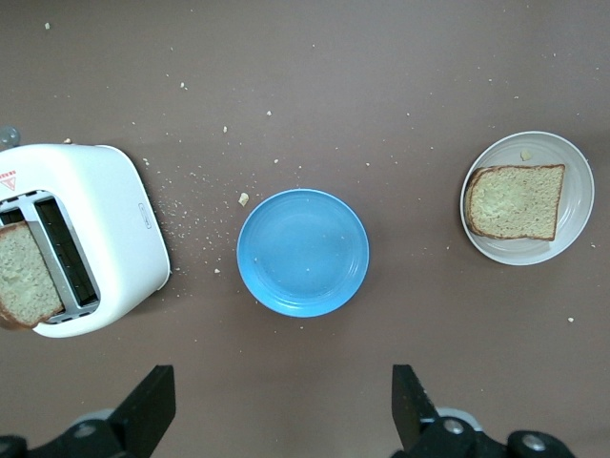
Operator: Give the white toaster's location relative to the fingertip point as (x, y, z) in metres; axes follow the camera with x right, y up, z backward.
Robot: (-0.241, 0.104, -0.239)
